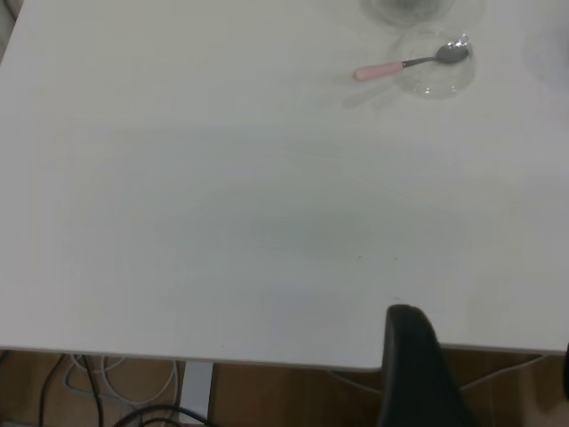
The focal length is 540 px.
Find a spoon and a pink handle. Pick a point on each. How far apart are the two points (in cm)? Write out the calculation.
Spoon: at (453, 52), depth ≈ 57.7 cm
Pink handle: at (362, 75), depth ≈ 56.8 cm
Difference across the image ≈ 10.0 cm
Depth difference = 57.7 - 56.8 = 0.9 cm
Straight-line distance = sqrt(difference across the image^2 + depth difference^2) = sqrt(10.0^2 + 0.9^2) = 10.0 cm
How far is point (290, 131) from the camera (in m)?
0.539
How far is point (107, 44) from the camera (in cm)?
58.1
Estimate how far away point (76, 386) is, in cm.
103.6
